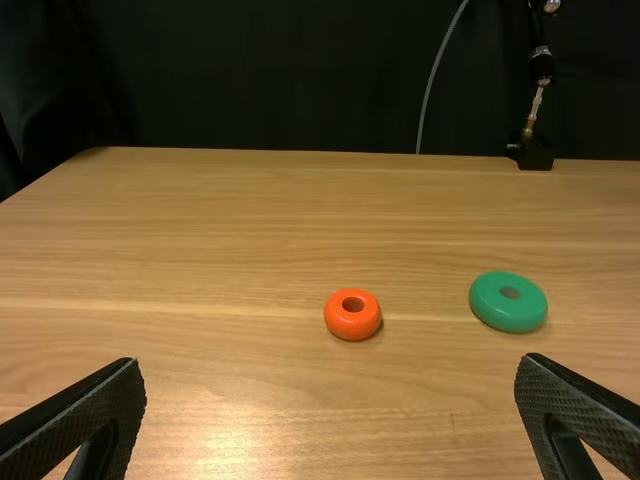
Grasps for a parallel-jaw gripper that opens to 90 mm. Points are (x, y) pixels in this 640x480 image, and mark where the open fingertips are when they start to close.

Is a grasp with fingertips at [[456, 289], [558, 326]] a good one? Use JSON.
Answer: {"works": true}

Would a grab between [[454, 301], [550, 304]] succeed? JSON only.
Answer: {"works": true}

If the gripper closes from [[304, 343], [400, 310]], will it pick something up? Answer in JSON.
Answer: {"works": true}

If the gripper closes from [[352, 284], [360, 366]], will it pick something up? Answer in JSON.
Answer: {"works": true}

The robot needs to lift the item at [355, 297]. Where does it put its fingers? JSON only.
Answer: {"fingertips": [[311, 317], [393, 324]]}

